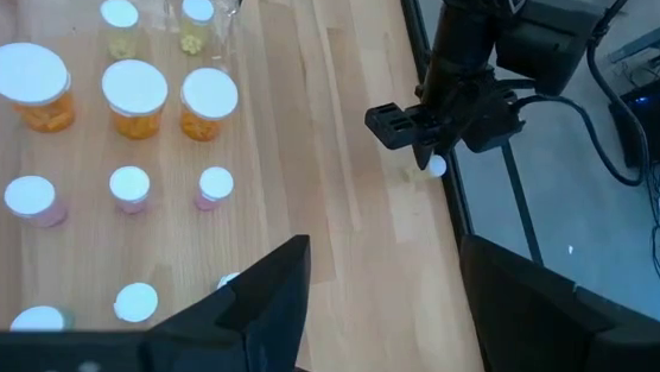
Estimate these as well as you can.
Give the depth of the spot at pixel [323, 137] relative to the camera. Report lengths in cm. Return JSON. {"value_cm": 49.3}
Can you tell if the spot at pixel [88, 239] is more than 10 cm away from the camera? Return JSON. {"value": true}
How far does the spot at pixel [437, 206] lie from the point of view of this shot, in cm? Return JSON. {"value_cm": 53.9}
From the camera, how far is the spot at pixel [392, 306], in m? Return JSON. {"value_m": 0.467}
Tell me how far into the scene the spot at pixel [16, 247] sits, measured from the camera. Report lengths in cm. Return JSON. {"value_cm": 33.3}
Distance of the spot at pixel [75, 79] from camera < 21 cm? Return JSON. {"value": false}
